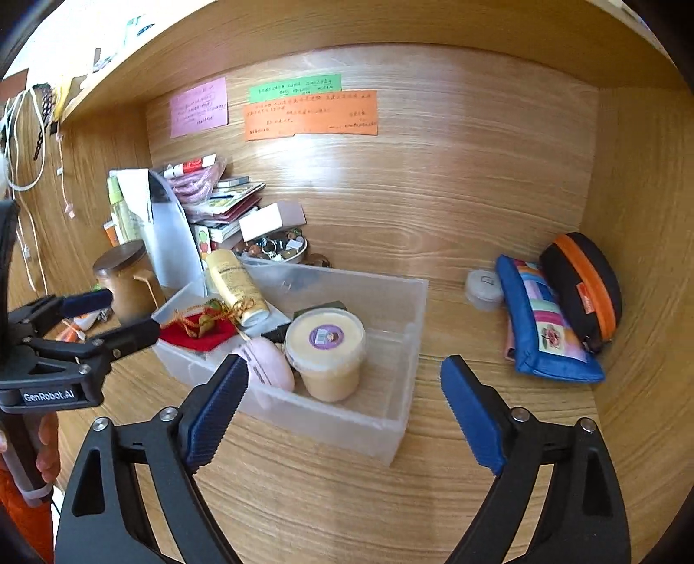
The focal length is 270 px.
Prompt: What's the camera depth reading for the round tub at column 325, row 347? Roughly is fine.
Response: around 209mm

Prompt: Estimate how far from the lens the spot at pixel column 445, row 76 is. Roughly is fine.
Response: around 237mm

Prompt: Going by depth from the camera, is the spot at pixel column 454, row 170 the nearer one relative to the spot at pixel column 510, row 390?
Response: no

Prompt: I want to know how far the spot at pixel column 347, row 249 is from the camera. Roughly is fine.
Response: around 418mm

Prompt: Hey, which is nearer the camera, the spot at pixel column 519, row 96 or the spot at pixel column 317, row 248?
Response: the spot at pixel column 519, row 96

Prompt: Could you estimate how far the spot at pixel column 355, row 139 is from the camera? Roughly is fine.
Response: around 323mm

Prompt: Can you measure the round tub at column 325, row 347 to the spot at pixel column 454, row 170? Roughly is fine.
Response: around 277mm

